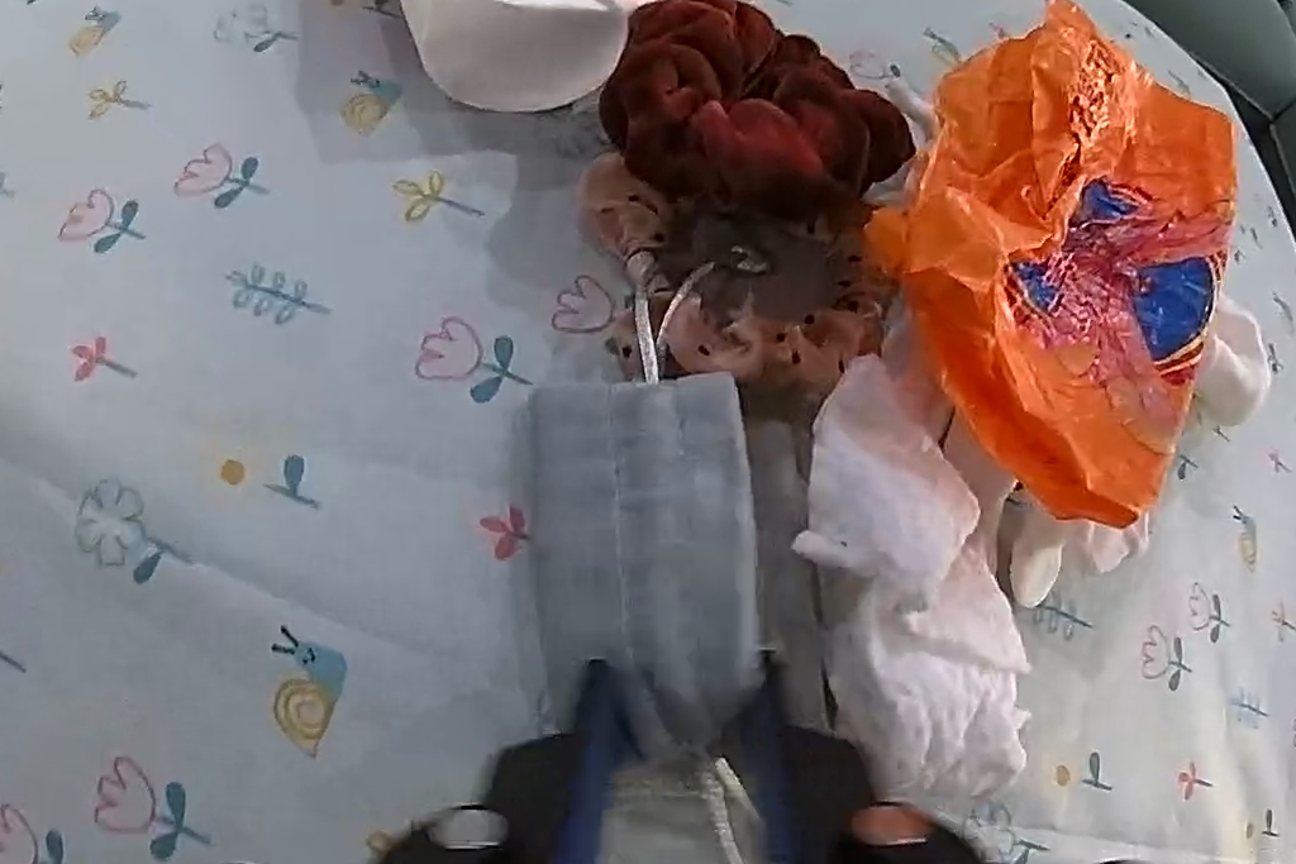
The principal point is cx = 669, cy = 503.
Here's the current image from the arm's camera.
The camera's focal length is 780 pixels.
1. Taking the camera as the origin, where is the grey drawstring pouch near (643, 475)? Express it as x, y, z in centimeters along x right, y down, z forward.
-0.6, 0.0, 13.8
